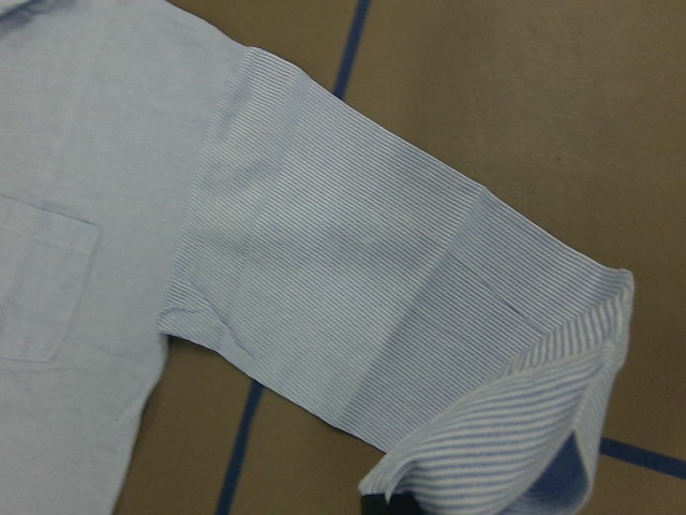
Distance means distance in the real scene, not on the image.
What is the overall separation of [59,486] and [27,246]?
181mm

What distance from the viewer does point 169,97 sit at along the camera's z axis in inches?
15.12

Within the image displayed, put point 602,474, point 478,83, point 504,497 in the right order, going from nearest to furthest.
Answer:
1. point 504,497
2. point 602,474
3. point 478,83

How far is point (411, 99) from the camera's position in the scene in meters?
0.35

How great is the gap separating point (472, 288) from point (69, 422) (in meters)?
0.30

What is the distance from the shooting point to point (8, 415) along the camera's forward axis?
36.6 cm

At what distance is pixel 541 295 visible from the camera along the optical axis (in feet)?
1.01

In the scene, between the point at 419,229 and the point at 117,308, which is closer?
the point at 419,229

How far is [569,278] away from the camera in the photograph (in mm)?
307

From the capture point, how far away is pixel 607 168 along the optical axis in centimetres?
31.3

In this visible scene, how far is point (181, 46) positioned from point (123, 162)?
0.10m

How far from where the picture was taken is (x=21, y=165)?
1.315 feet

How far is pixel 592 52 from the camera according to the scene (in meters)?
0.33

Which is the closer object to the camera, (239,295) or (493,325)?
(493,325)

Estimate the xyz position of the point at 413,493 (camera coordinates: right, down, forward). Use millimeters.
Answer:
(21, 73, 154)

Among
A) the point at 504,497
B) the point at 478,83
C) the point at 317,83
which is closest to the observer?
the point at 504,497

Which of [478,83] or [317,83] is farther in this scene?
[317,83]

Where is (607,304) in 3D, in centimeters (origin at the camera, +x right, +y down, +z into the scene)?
(15.2, 2.8, 28.7)

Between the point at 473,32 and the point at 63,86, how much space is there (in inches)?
12.89

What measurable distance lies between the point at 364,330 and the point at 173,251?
0.15m

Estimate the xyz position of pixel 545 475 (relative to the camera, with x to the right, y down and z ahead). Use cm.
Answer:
(7.7, 8.4, 19.0)

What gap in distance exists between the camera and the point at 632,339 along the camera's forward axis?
11.59 inches

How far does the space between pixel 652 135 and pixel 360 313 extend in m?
0.22
